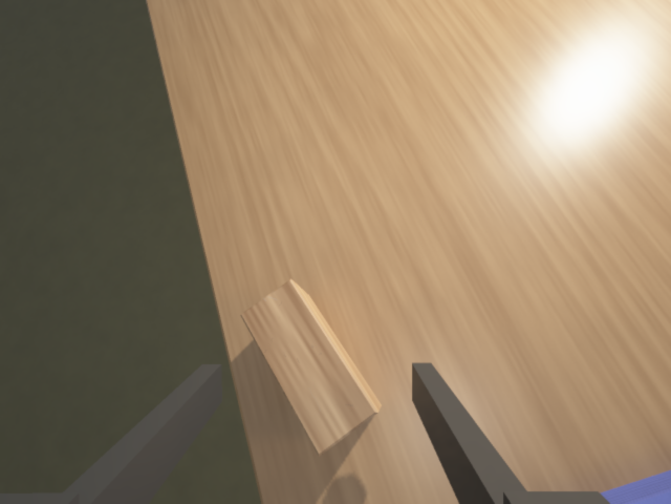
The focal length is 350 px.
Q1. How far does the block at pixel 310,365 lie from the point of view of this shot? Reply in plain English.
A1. Looks like 148 mm.

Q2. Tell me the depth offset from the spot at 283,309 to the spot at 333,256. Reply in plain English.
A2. 45 mm, approximately.

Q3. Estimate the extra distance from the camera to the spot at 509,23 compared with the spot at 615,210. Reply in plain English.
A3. The gap is 53 mm.

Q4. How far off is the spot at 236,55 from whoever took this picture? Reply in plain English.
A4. Its depth is about 273 mm.

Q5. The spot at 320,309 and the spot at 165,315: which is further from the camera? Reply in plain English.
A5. the spot at 165,315

